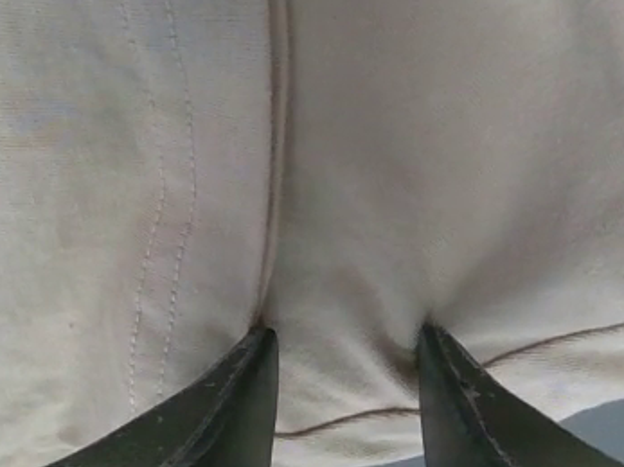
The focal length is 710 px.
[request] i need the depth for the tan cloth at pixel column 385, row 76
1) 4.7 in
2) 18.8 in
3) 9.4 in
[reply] 1
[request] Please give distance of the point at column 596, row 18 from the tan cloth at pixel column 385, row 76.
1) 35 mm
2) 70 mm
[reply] 1
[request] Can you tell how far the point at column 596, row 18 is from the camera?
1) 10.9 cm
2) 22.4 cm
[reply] 1
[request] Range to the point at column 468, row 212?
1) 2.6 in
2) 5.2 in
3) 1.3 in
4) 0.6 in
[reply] 2
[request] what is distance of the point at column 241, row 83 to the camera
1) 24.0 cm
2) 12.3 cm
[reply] 2
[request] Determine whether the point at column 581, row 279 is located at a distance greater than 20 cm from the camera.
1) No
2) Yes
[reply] 1
